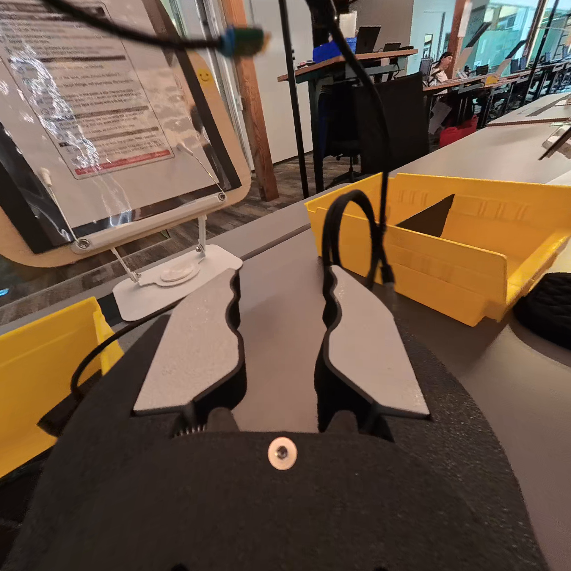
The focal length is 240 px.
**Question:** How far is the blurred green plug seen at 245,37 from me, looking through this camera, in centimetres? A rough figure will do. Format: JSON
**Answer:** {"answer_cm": 17}

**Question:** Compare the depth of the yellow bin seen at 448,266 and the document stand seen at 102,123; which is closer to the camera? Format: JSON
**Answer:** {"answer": "yellow bin"}

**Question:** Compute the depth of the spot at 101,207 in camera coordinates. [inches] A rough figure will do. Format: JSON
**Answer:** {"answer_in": 12}

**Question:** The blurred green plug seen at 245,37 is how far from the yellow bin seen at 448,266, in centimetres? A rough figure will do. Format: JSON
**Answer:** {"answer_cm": 27}

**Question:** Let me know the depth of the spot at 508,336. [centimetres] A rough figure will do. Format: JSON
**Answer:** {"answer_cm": 26}

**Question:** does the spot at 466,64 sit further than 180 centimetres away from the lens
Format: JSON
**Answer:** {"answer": true}

